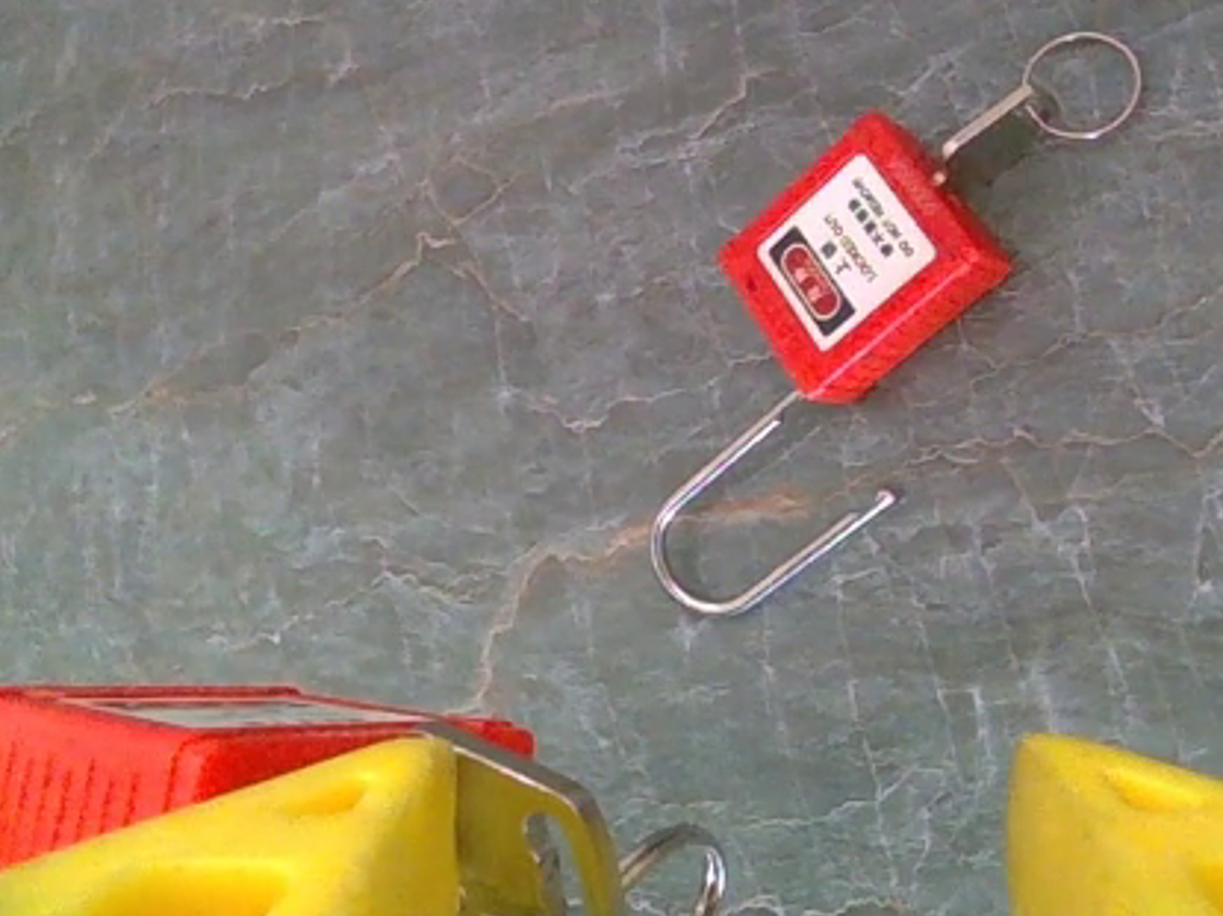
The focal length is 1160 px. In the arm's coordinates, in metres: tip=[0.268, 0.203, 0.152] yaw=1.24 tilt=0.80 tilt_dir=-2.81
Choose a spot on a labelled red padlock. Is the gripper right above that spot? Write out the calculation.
Labelled red padlock: pixel (60, 764)
Where the gripper would land: (1147, 646)
Gap right in the picture ≈ -0.053 m
Gap up in the picture ≈ 0.001 m
Picture right, in the arm's axes = (cos(yaw), sin(yaw)) = (cos(1.24), sin(1.24)) = (0.325, 0.946)
Picture up, in the arm's axes = (-sin(yaw), cos(yaw)) = (-0.946, 0.325)
Move = gap right · picture right + gap up · picture up = -0.053 · (0.325, 0.946) + 0.001 · (-0.946, 0.325) = (-0.018, -0.050) m
Target = tip + move = (0.268, 0.203) + (-0.018, -0.050) = (0.250, 0.153) m
Length of the move = √((-0.018)² + (-0.050)²) = 0.053 m
Lined up (within 0.02 m)? 0.053 ≥ 0.02, so no
